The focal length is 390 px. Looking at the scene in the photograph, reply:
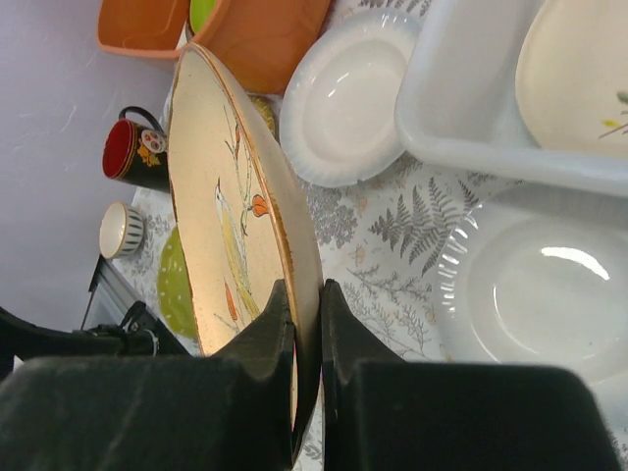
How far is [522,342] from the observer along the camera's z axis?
31.3cm

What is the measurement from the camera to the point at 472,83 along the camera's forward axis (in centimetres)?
31.7

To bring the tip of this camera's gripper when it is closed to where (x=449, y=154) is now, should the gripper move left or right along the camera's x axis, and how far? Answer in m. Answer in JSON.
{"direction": "right", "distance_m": 0.092}

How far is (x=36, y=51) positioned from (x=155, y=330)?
51.9 cm

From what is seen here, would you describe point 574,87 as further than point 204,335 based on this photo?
Yes

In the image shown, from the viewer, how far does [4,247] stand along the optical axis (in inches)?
28.79

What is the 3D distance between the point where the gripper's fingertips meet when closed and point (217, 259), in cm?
10.5

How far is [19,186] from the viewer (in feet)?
2.324

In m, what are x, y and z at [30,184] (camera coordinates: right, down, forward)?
(-0.536, -0.104, 0.720)

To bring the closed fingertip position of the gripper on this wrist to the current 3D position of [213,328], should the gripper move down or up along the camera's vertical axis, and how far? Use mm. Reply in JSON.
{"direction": "down", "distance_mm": 39}

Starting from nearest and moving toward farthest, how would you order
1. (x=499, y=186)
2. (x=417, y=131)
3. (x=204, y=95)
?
1. (x=204, y=95)
2. (x=417, y=131)
3. (x=499, y=186)

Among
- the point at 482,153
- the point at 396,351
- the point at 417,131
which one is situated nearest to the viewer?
the point at 482,153

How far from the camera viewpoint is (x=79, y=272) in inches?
33.26

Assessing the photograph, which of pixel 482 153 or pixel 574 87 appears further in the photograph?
pixel 574 87

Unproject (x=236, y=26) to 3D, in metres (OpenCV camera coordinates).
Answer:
(-0.085, -0.235, 0.421)

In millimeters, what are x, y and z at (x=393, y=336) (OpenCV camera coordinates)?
(83, 100, 400)

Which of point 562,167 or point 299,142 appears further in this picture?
point 299,142

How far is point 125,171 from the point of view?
2.046 ft

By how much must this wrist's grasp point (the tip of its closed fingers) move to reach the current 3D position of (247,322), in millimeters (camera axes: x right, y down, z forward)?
(-35, 26, 60)

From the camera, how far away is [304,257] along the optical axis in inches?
4.53

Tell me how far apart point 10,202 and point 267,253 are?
30.30 inches

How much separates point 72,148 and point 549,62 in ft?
2.592

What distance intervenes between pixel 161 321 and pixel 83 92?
1.488 feet

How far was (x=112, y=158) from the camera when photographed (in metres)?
0.657

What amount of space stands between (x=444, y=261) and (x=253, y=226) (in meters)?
0.218

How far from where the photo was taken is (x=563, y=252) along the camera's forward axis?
30.3 cm

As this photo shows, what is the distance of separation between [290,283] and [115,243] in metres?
0.725
